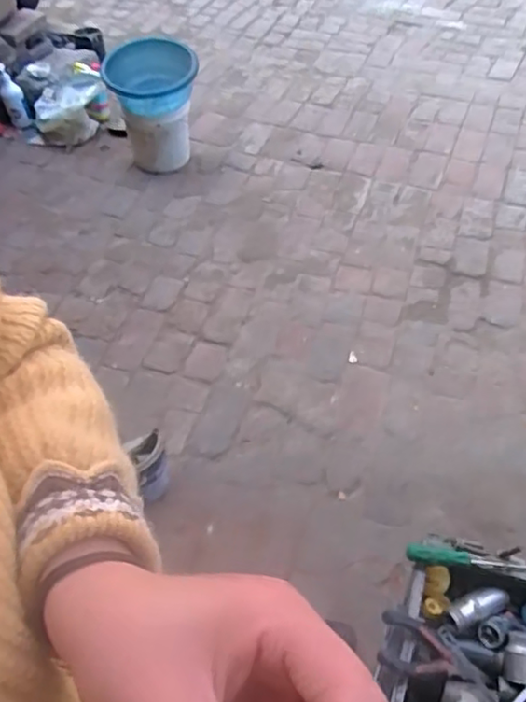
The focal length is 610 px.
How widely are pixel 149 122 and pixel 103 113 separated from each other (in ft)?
1.110

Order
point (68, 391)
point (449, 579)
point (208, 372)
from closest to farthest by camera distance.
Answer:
point (68, 391), point (449, 579), point (208, 372)

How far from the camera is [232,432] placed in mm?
1702

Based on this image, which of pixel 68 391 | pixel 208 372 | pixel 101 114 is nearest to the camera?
pixel 68 391

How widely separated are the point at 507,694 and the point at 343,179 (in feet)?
6.262

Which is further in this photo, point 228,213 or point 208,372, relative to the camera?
point 228,213

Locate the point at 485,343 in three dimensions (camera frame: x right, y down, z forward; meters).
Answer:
(0.673, -0.032, 1.816)

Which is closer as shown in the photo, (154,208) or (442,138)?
(154,208)

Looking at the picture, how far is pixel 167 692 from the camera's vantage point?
20.0cm

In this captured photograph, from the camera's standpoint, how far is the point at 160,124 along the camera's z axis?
80.86 inches

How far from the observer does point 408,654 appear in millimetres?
627

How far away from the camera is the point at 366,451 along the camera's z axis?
160.3 centimetres

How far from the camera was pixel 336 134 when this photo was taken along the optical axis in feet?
8.100

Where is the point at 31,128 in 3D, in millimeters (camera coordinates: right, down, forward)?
(-877, -858, 2331)

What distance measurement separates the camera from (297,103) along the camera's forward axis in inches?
99.80

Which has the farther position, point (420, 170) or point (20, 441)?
point (420, 170)

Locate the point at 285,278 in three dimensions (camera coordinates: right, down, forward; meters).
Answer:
(0.078, -0.243, 1.972)

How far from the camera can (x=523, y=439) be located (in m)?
1.601

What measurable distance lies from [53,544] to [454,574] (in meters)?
0.570

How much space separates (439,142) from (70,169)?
1.482 meters

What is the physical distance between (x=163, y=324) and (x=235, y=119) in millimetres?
1032

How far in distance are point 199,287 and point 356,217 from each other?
2.087 feet

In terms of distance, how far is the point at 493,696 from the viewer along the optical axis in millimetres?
629
